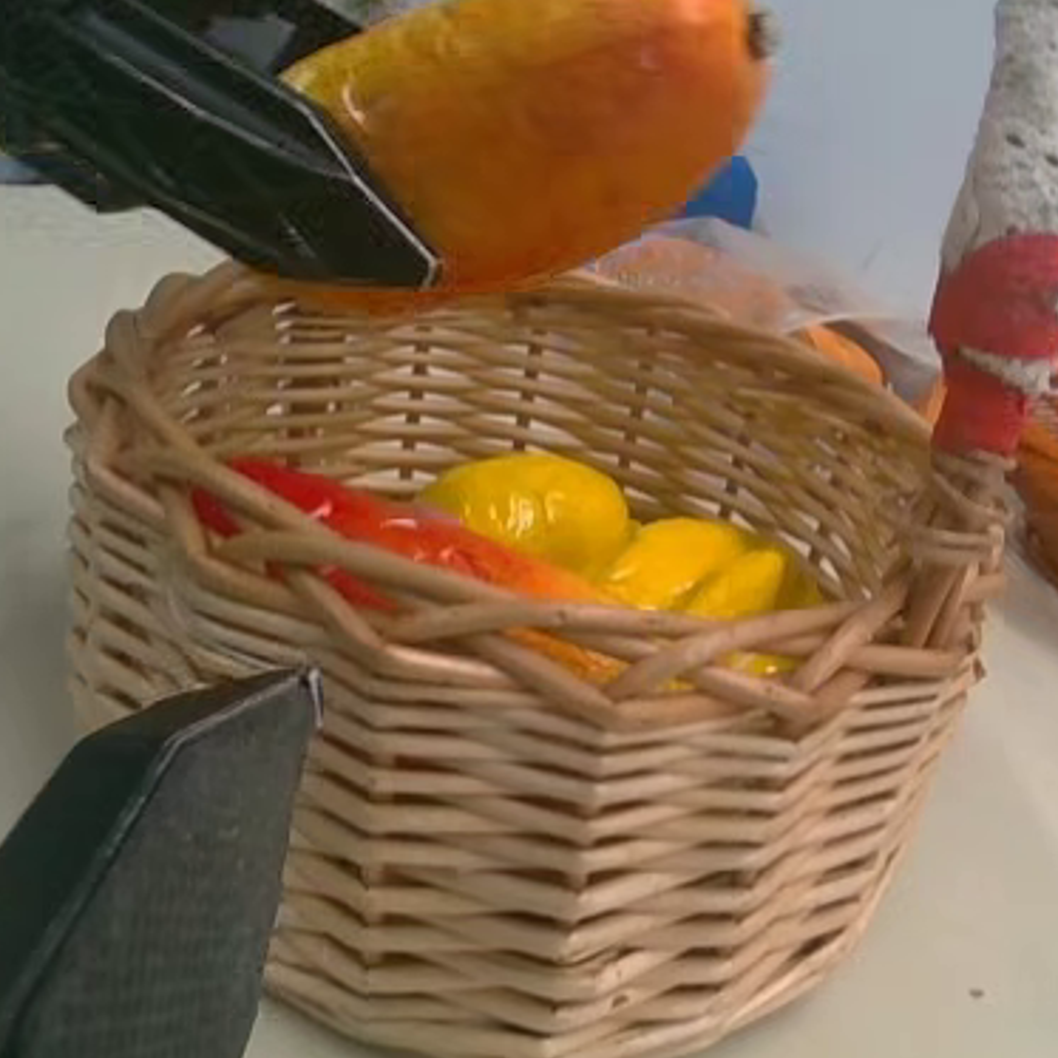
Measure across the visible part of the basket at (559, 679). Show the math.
Real span: about 16.7 cm
Edges: (72, 660), (965, 695)
Apparent span = sqrt((965 - 72)^2 + (695 - 660)^2) = 894 px
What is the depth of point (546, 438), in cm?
35.1
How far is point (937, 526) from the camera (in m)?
0.19
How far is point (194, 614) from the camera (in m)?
0.18
